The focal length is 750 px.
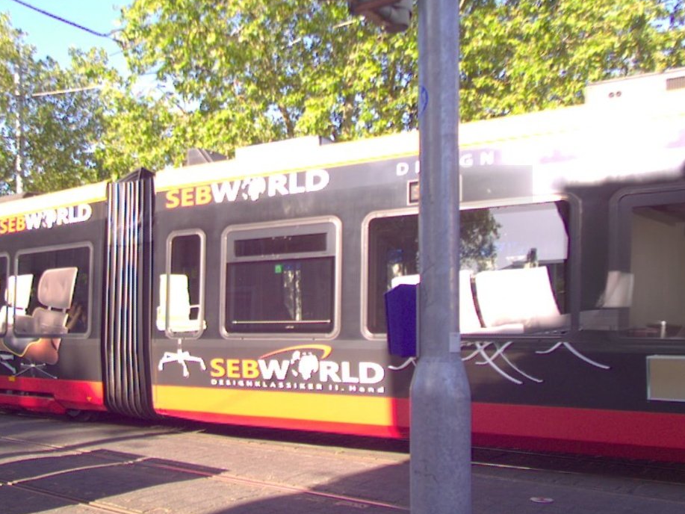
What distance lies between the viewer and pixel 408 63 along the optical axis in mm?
1973

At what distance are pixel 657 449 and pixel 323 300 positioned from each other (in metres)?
4.54

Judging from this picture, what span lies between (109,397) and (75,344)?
0.96 meters

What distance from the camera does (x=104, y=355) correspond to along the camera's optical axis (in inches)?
365

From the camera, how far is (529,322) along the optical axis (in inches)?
275

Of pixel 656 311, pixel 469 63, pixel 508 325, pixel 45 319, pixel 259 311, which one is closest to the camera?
pixel 469 63

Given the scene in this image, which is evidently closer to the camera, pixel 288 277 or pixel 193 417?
pixel 193 417

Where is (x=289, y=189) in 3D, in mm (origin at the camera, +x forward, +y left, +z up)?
(8237, 596, 712)

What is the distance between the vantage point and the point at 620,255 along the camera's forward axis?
667 centimetres

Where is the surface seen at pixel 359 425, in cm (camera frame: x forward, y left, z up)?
(764, -16, -168)

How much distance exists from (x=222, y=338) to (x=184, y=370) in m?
0.66

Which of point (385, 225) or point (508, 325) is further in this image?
point (385, 225)

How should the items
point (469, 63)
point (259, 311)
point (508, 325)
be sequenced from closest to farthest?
point (469, 63)
point (508, 325)
point (259, 311)

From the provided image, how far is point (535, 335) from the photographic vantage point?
6959 mm

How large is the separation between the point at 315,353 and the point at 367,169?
76.1 inches

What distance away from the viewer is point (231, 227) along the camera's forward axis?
8.54 m

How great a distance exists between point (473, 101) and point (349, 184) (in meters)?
5.94

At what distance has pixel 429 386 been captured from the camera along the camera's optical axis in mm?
7224

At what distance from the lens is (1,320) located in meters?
10.8

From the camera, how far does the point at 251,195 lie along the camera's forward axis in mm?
8481

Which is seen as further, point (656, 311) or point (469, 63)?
point (656, 311)

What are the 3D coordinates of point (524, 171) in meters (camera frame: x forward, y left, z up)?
(7.23, -1.63, 0.75)

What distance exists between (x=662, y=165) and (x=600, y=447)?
2354 millimetres
